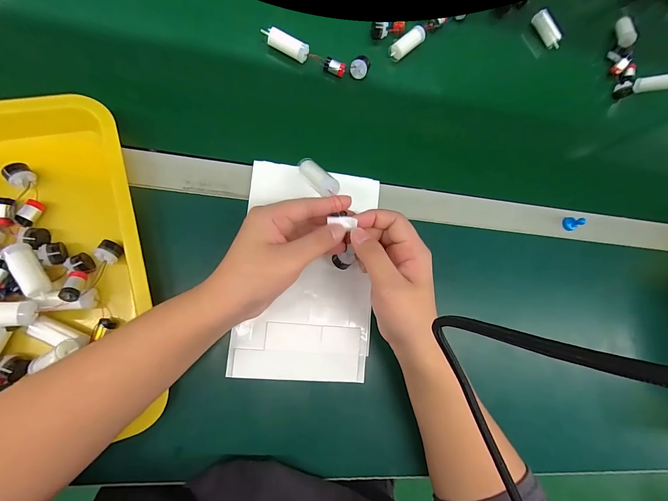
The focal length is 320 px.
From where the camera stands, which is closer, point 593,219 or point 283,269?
point 283,269

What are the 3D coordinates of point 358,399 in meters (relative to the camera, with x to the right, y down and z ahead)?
(0.027, 0.166, 0.357)

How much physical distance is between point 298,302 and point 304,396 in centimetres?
10.5

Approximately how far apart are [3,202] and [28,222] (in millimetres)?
29

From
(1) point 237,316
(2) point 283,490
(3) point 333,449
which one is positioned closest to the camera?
(1) point 237,316

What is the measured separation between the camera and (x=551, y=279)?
0.437m

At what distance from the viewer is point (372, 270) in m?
0.285

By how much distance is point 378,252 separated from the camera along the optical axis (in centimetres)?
29.2

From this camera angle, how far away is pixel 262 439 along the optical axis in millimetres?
339

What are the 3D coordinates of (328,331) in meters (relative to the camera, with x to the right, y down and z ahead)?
(-0.006, 0.091, 0.360)

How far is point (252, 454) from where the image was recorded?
330mm

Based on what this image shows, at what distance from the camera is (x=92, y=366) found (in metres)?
0.240

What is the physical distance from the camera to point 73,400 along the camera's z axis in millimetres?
233

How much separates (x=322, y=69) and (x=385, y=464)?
476 mm

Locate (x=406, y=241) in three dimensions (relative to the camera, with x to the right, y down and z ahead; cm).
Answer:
(6.7, -0.8, 29.7)

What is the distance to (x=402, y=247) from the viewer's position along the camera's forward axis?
0.981ft

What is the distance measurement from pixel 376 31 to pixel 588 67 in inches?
15.89

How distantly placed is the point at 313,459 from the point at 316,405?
0.051 m

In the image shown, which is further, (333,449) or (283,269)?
(333,449)

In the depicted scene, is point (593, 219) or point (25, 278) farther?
point (593, 219)

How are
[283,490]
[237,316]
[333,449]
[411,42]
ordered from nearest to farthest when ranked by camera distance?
[237,316] < [283,490] < [333,449] < [411,42]

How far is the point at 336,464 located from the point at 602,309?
1.317 ft

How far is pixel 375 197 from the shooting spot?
1.281ft
